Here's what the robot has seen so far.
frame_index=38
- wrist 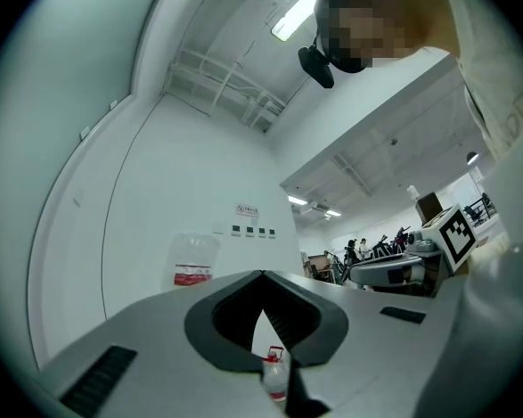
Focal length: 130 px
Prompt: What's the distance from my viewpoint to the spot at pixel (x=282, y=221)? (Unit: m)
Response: Depth: 1.59m.

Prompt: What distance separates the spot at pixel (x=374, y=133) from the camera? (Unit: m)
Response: I'd estimate 2.48m.

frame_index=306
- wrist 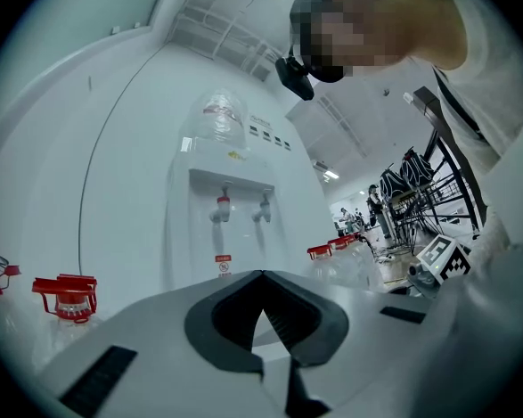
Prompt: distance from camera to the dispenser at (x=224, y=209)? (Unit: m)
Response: Approximately 0.25m.

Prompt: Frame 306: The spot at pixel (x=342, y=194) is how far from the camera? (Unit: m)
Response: 6.07m.

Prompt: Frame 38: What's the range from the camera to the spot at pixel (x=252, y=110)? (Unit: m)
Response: Estimated at 1.87m.

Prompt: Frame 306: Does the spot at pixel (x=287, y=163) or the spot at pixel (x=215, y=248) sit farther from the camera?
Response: The spot at pixel (x=287, y=163) is the more distant one.

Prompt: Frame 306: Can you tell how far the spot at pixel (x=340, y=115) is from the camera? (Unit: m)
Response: 3.03m from the camera.

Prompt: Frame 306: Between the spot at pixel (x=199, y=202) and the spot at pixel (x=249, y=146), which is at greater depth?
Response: The more distant is the spot at pixel (x=249, y=146).

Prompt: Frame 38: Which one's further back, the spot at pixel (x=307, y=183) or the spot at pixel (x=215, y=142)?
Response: That's the spot at pixel (x=307, y=183).

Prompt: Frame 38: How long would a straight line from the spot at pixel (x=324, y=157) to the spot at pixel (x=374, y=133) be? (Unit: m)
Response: It's about 2.67m.

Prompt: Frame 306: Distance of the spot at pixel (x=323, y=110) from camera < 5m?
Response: yes

